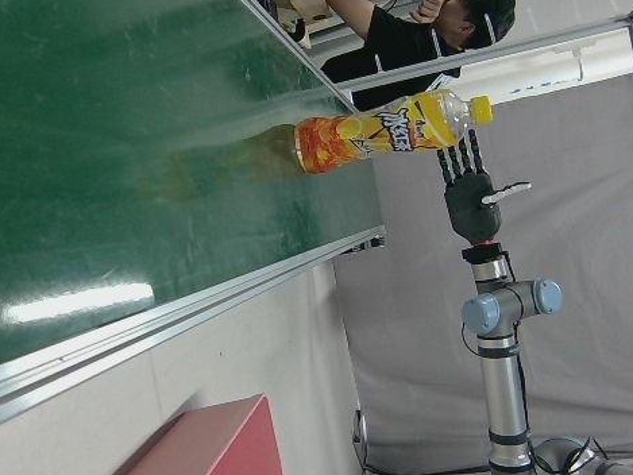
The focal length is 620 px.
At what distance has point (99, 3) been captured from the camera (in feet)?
0.957

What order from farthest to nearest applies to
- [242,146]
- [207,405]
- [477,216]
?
[477,216]
[207,405]
[242,146]

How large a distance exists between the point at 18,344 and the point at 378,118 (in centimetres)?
56.8

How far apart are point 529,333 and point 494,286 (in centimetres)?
42.4

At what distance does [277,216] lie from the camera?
559mm

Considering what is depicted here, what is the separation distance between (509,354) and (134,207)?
1.105 m

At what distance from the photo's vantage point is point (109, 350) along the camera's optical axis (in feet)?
0.846

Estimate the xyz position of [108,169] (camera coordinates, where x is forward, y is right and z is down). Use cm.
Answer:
(27.6, -9.4, -3.1)

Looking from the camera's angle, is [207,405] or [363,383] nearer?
[207,405]

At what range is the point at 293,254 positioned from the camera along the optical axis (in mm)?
602

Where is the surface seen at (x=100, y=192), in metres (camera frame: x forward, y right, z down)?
(0.266, -0.094, -0.020)

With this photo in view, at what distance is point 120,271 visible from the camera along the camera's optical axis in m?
0.273

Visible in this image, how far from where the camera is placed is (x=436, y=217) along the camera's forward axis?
1700 millimetres

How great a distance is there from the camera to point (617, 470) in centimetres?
127.4

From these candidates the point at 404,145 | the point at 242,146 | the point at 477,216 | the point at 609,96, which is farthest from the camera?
the point at 609,96

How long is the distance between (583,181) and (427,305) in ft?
1.701

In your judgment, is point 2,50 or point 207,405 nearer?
point 2,50

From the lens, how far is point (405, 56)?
6.191 feet

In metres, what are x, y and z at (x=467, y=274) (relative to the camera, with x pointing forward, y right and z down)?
(1.696, 0.404, 0.099)

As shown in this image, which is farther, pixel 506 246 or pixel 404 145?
pixel 506 246

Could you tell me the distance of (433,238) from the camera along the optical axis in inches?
67.20

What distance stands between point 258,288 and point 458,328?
1.342 m

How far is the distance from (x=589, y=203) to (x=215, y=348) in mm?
1168
